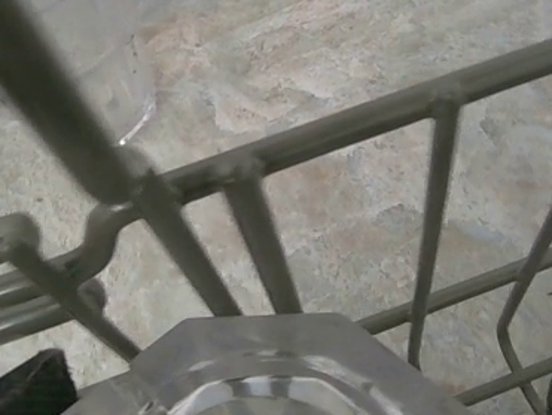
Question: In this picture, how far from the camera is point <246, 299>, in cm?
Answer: Somewhere near 23.6 centimeters.

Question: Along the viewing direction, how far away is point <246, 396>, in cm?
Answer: Its depth is about 8.6 centimeters.

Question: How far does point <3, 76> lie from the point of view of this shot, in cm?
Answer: 4.2 centimeters, roughly.

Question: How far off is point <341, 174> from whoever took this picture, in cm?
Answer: 26.1 centimeters.

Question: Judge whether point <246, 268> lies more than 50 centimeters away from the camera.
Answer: no

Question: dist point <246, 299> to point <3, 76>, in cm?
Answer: I'd say 20.0 centimeters.

